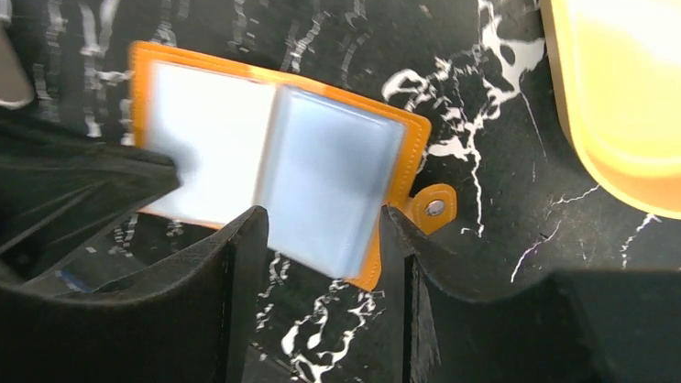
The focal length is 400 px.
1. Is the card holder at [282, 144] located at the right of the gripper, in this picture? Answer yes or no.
No.
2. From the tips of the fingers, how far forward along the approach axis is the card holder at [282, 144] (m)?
0.065 m.
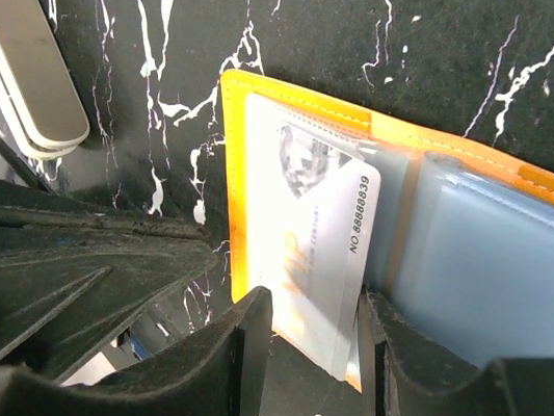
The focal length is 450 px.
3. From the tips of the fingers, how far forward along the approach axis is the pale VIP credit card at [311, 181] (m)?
0.021 m.
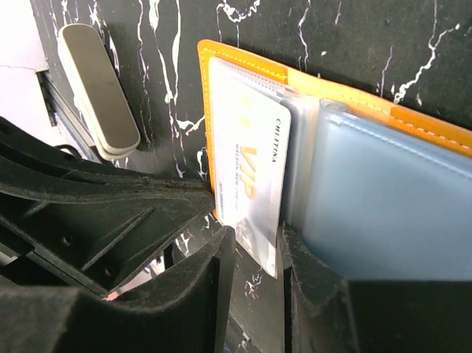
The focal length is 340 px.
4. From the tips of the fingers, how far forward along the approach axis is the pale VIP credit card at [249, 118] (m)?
0.029 m.
